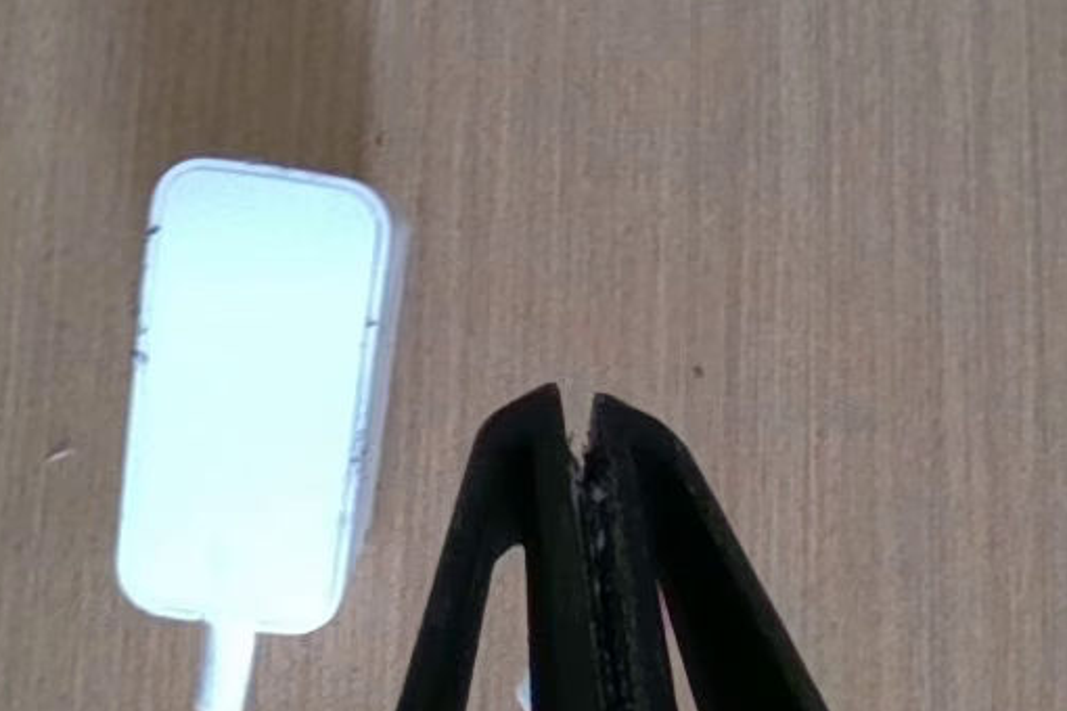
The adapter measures 2.8 cm across.
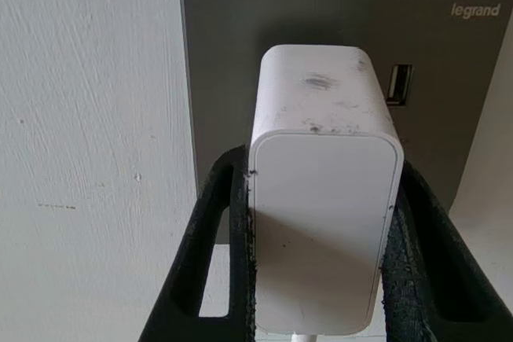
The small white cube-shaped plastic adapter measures 2.9 cm across.
